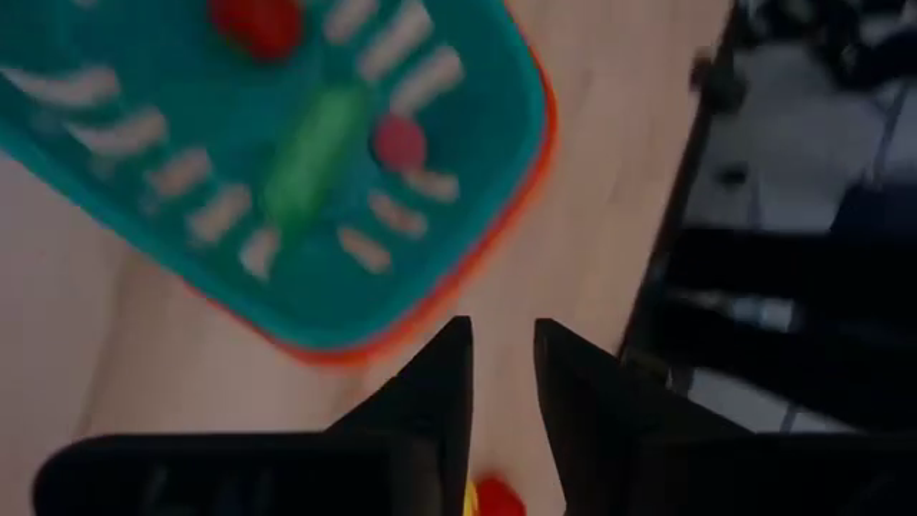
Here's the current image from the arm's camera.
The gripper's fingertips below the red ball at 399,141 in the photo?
Yes
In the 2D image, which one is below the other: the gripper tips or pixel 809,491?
Pixel 809,491
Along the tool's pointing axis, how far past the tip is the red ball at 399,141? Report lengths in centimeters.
Approx. 18.2 cm
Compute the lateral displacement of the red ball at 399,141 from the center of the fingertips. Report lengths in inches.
Left: 1.9 in
